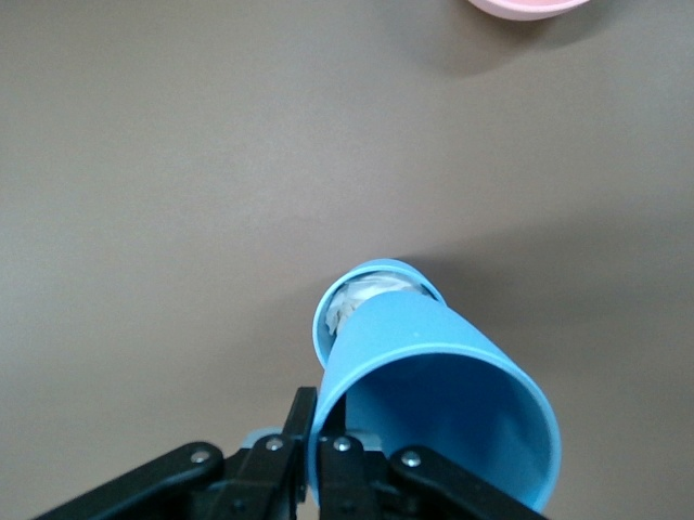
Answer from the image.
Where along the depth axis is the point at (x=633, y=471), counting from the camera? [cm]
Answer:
34.1 cm
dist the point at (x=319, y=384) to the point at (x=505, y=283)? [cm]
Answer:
17.4 cm
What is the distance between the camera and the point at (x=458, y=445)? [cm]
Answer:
17.1 cm
